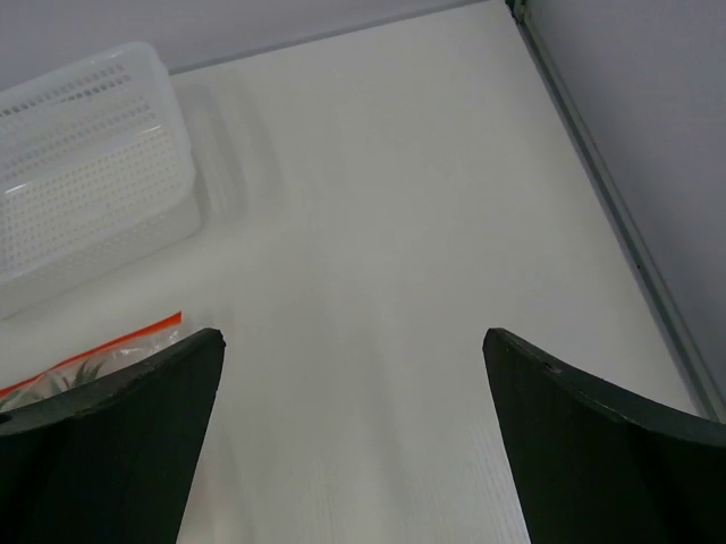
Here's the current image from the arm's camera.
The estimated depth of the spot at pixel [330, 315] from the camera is 18.4 inches.
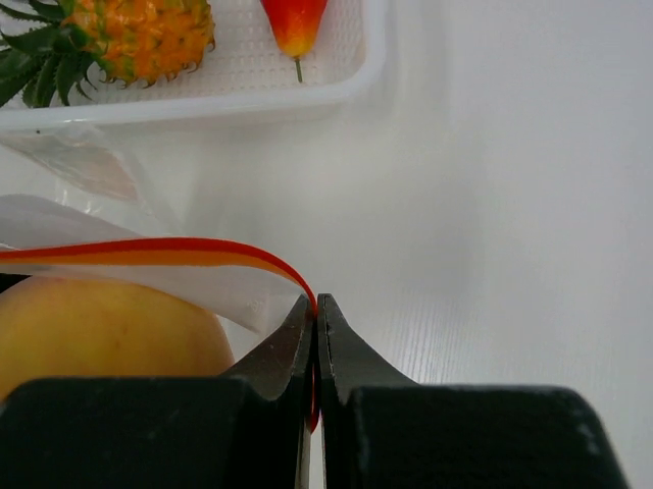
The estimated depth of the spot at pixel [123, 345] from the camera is 3.9 inches.
